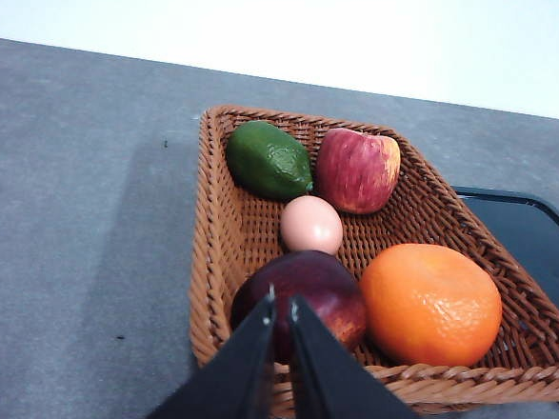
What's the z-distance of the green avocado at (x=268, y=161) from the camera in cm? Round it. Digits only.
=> 35
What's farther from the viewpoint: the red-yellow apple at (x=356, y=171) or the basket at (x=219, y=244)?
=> red-yellow apple
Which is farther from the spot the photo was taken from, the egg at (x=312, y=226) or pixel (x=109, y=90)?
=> pixel (x=109, y=90)
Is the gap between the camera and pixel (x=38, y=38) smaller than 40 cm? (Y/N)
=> N
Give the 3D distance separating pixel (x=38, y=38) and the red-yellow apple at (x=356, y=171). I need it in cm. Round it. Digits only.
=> 55
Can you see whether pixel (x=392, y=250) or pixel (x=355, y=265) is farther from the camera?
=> pixel (x=355, y=265)
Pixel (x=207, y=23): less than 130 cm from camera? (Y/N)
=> Y
